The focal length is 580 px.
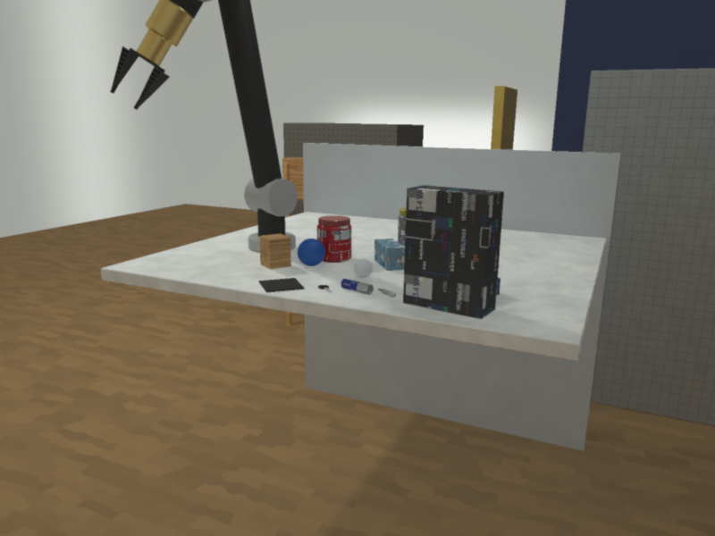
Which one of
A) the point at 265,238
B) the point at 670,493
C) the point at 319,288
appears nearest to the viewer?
the point at 319,288

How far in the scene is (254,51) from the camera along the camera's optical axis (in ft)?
4.548

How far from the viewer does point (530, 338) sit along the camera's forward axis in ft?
3.151

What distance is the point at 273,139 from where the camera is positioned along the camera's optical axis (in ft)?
4.837

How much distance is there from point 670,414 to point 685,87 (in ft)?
3.843

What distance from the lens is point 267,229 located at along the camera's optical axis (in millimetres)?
1531

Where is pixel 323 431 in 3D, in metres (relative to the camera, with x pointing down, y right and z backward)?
(0.576, -0.121, -2.046)

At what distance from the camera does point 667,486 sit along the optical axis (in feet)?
5.792

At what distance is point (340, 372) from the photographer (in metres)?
2.292

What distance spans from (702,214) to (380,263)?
1.269m

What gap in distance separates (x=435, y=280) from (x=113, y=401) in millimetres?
1669

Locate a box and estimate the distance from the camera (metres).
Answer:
(390, 254), 1.353 metres

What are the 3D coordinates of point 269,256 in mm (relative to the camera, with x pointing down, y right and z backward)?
(-26, -205, -1353)

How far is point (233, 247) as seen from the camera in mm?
1589

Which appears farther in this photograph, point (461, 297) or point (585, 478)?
point (585, 478)

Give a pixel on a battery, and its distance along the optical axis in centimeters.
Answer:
(357, 286), 118.1 centimeters

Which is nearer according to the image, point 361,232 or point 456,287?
point 456,287

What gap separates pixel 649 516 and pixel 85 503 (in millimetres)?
1589

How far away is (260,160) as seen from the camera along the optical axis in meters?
1.472
